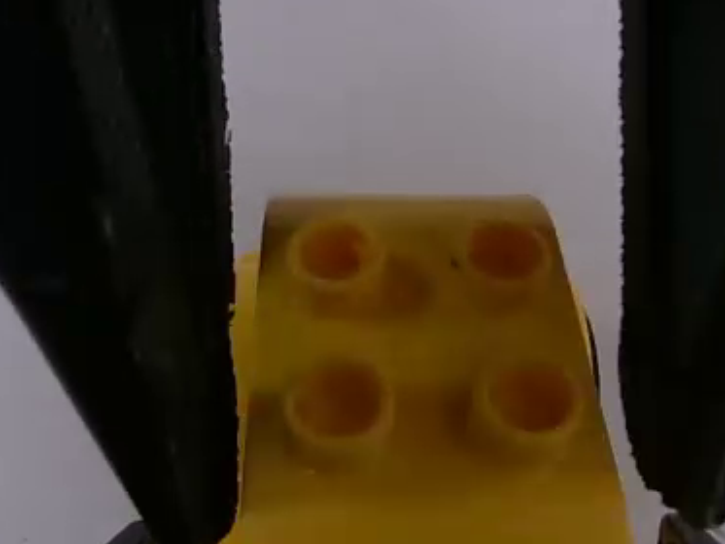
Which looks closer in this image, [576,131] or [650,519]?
[650,519]

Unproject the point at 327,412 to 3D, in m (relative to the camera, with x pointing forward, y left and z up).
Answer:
(0.067, 0.003, -0.012)

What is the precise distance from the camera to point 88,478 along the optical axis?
0.124 m

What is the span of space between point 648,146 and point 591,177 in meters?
0.101

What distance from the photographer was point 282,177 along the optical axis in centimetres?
16.8

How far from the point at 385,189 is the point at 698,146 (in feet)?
0.321

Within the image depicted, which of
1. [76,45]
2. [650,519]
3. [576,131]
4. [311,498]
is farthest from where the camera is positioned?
[576,131]

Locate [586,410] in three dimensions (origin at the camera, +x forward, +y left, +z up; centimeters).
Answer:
(6.6, -2.0, -1.2)

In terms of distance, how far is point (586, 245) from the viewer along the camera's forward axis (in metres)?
0.157

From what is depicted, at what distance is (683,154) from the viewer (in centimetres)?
7.3

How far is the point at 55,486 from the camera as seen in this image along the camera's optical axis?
0.123 metres

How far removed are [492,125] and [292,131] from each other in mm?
47

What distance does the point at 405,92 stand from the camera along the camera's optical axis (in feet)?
0.619

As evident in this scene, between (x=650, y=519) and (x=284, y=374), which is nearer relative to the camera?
(x=284, y=374)

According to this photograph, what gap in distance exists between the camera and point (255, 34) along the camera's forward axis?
20.3 cm

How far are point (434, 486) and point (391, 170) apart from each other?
4.57 inches

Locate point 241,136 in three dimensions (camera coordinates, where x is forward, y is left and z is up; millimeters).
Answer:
(177, 27, 31)

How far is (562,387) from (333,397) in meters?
0.020

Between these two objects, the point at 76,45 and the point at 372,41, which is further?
the point at 372,41

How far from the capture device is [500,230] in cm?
7.8

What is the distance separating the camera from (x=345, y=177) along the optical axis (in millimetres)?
169

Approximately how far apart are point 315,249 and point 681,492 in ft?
0.136

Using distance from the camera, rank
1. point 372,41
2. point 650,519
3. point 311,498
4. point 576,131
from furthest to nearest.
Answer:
point 372,41, point 576,131, point 650,519, point 311,498
